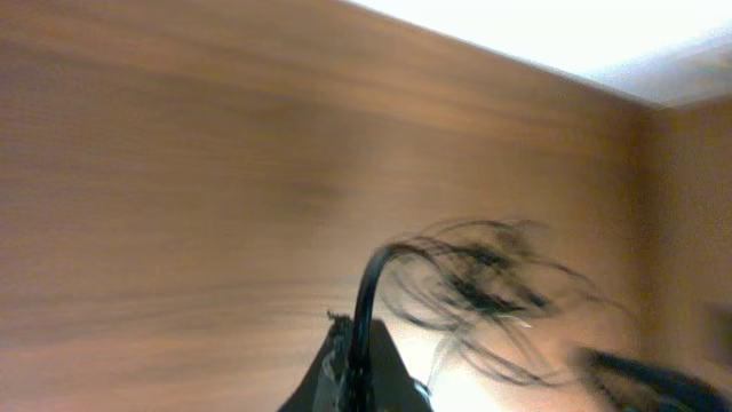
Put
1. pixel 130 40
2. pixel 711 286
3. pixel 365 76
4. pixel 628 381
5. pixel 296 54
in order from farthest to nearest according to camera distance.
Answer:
pixel 711 286 → pixel 365 76 → pixel 296 54 → pixel 130 40 → pixel 628 381

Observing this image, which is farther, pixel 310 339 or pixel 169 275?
pixel 310 339

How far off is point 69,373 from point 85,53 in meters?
0.312

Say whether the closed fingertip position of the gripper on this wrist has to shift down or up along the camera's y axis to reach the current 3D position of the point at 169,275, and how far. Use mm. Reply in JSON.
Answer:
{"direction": "down", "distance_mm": 38}

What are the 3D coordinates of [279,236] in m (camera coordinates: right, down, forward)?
(-0.103, 0.035, 0.439)

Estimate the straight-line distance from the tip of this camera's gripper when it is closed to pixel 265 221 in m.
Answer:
0.358

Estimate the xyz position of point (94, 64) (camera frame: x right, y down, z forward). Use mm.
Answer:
(-275, -143, 371)

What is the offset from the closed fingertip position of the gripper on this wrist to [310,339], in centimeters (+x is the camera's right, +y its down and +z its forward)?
(-6.7, 12.6, 35.2)

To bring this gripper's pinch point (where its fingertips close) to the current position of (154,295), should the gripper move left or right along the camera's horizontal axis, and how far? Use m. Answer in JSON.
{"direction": "left", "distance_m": 0.218}

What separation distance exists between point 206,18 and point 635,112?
814 mm

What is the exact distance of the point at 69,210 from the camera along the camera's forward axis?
35.5 cm

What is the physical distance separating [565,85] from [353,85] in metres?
0.424

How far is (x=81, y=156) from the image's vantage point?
362mm

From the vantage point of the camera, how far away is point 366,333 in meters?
0.083

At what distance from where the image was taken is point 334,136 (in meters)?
0.476

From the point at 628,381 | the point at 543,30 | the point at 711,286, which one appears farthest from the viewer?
the point at 711,286

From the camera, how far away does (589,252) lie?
0.672 meters

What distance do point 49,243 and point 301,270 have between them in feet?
0.808

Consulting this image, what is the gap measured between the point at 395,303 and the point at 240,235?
0.220 metres

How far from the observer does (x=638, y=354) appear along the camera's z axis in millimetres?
716

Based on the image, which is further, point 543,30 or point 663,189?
point 663,189

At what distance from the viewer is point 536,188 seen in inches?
24.57

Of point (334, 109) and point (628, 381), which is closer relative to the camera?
point (628, 381)

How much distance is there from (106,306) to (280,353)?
0.185 meters

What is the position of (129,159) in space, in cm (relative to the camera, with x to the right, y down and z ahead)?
(-24.4, -4.8, 37.9)

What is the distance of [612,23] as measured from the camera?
51.9 cm

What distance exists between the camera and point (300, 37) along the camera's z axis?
1.523ft
